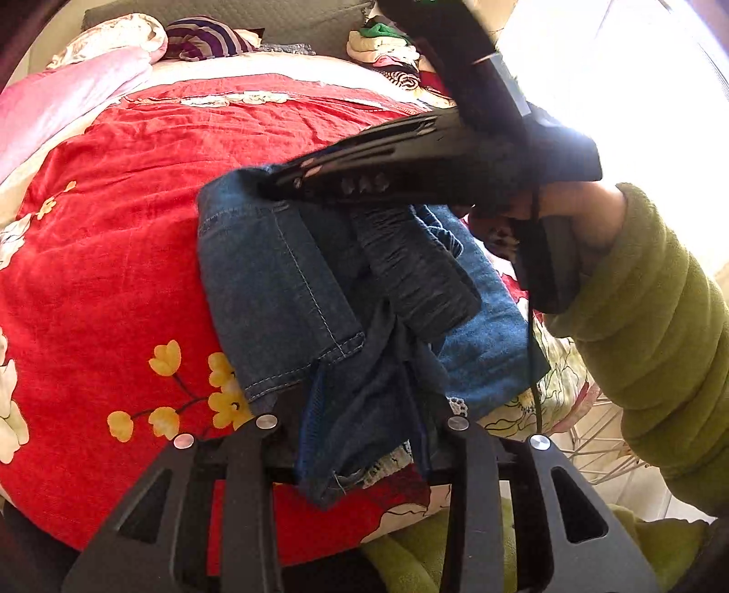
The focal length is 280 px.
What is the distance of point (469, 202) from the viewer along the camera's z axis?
3.33 inches

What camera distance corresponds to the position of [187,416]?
0.106 meters

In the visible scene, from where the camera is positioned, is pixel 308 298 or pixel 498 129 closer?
pixel 498 129

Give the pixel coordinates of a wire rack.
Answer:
[597, 438]

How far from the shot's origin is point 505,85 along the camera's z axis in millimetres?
63

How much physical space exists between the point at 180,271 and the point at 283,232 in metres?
0.073

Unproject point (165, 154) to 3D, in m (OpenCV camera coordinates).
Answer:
(-0.195, -0.146, 0.198)

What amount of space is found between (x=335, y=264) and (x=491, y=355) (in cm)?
11.7

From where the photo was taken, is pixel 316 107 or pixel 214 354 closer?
pixel 214 354

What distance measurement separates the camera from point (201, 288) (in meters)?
0.141

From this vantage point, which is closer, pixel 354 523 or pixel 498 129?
pixel 498 129

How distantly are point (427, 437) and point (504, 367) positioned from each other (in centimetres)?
11.9

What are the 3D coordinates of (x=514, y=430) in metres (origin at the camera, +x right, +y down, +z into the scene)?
(0.113, 0.096, 0.169)

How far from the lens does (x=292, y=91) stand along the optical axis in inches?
17.50

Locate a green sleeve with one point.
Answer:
[651,319]

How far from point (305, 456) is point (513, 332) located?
0.175 metres

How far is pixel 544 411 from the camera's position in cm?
18.5

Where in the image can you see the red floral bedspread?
[114,255]

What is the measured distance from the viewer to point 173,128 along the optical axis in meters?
0.220

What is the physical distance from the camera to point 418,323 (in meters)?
0.121
